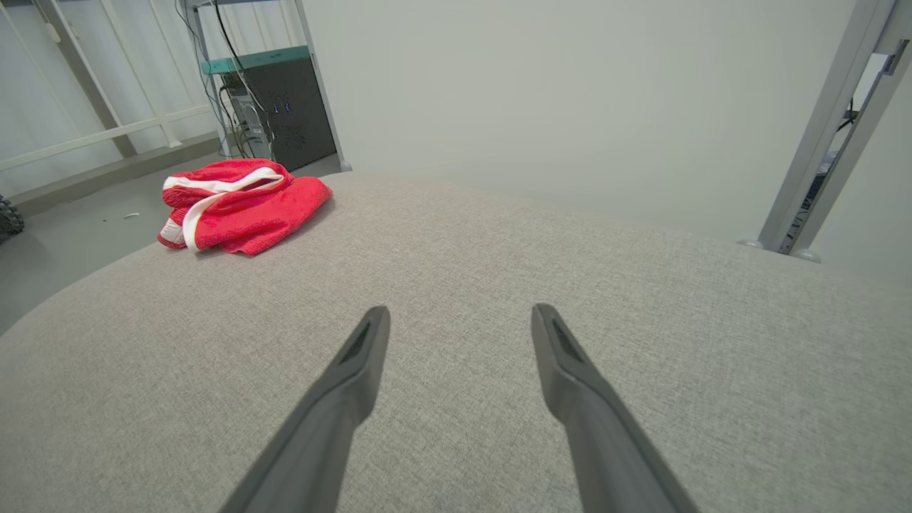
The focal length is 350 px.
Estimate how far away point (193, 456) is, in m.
0.179
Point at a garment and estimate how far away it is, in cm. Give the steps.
Pixel: (242, 204)
Opposite edges: (164, 200), (314, 211)
Span in the image = √((314 - 164)² + (211 - 200)²) = 150 px
Actual span ≈ 15.9 cm
Distance = focal length × actual span / span in the image = 350 × 15.9 / 150 = 37.1 cm
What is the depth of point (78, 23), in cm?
157.4
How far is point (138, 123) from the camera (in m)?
1.876
